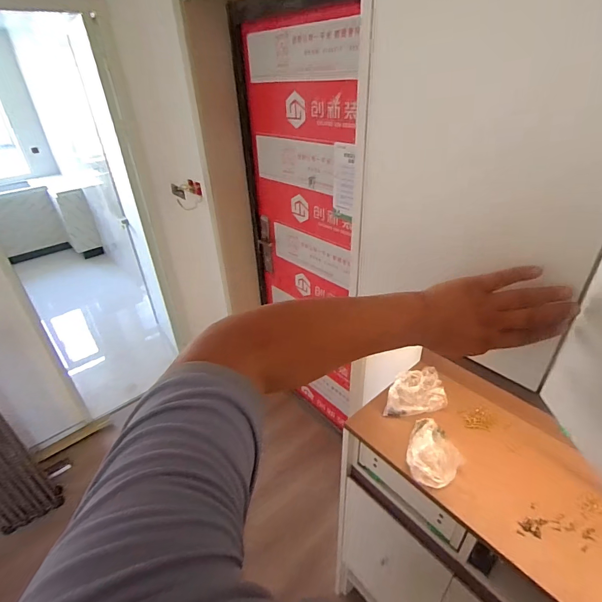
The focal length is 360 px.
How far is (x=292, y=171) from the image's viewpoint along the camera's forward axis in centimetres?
169.6

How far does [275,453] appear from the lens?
251.6 centimetres

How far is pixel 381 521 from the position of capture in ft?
3.912

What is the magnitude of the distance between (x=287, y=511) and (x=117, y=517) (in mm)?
2235

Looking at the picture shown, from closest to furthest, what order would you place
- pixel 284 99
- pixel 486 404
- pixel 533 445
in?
1. pixel 533 445
2. pixel 486 404
3. pixel 284 99

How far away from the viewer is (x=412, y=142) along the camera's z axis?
1.859 feet

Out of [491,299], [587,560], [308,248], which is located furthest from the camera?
[308,248]

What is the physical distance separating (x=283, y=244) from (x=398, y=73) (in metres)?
1.524

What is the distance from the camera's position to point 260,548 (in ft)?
6.098

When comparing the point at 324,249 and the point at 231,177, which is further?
the point at 231,177

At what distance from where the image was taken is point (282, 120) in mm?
1624

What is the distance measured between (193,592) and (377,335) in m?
0.317

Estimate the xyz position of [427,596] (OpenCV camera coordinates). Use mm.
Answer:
(363, 850, 1045)

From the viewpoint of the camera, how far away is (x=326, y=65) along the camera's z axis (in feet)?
4.412

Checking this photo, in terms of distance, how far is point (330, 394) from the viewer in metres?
2.269

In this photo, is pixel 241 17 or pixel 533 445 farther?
pixel 241 17

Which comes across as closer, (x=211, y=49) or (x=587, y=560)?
(x=587, y=560)

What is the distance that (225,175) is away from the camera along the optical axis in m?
1.952

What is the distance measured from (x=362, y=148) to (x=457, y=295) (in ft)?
0.936

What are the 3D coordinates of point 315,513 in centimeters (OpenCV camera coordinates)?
(8.4, 124.0, 211.9)

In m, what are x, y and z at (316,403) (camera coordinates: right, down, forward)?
(0.105, 0.674, 2.383)

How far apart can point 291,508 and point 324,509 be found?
19.9cm

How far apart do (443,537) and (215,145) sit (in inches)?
73.14
